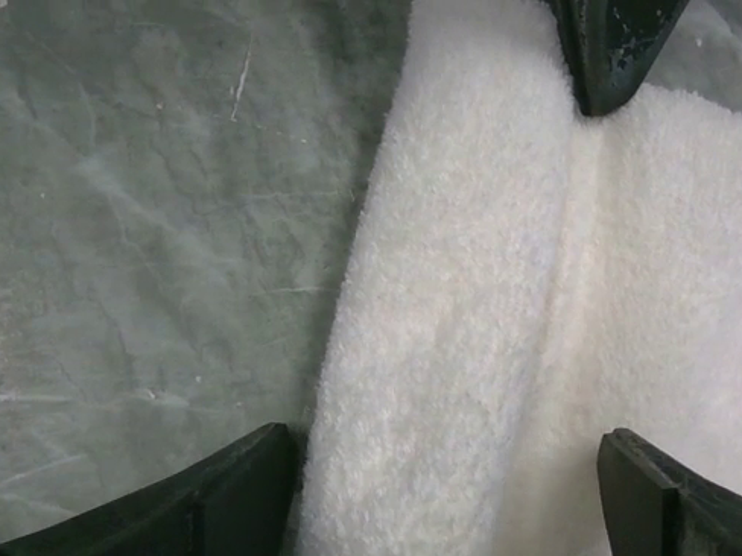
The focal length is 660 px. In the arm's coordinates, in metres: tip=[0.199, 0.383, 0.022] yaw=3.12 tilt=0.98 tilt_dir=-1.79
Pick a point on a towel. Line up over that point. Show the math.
Towel: at (653, 272)
Spot straight below the gripper: (444, 444)
Gap right in the image ~ 0.052 m
Gap up in the image ~ 0.041 m
Image right, in the arm's axes = (cos(yaw), sin(yaw)) = (cos(3.12), sin(3.12)) = (-1.000, 0.022)
Image up, in the arm's axes = (-sin(yaw), cos(yaw)) = (-0.022, -1.000)
Move = gap right * image right + gap up * image up = 0.052 * (-1.000, 0.022) + 0.041 * (-0.022, -1.000) = (-0.053, -0.040) m
Target = tip + move = (0.199, 0.383) + (-0.053, -0.040) = (0.146, 0.343) m
Length of the move = sqrt((-0.053)**2 + (-0.040)**2) = 0.066 m
Lined up already (within 0.02 m)? 0.066 >= 0.02, so no
